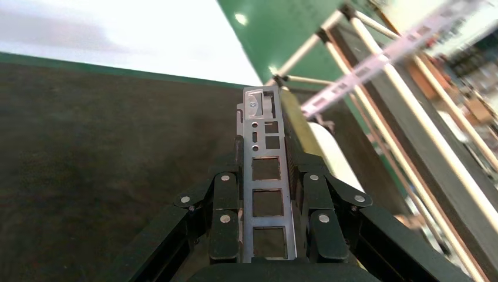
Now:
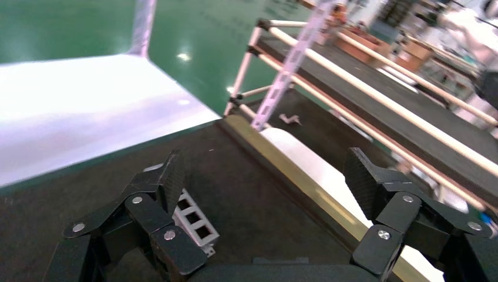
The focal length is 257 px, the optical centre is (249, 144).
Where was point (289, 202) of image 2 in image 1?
hidden
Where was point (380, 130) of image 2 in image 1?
[421, 176]
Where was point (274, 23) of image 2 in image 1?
[358, 15]
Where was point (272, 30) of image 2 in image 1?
[354, 20]
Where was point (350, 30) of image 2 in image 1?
[428, 58]
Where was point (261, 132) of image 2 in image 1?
[309, 123]
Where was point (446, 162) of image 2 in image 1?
[479, 242]
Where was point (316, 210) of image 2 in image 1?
hidden
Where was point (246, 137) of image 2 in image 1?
[293, 122]
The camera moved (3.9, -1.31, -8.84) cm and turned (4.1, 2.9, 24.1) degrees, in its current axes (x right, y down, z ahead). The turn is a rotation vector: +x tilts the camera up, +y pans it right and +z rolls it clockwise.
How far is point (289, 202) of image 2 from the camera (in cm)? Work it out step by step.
Match in image 1: hidden, so can't triangulate
Estimated depth: about 41.1 cm
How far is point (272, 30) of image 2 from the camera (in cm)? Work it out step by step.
Match in image 1: (354, 20)
Lens distortion: small
With the camera's turn undone = (354, 20) rotated by (-4.1, -2.9, -24.1) degrees = (283, 16)
Parallax in y = 16 - 30 = -14 px
Pixels from centre = 16 - 144 = -128 px
Depth = (focal length * move down - pixels from centre * move ahead) / parallax = (257 * (-1.31) - (-128) * (-8.84)) / (-14) = (-336.67 - 1131.52) / (-14) = -1468.19 / (-14) = 104.9 cm
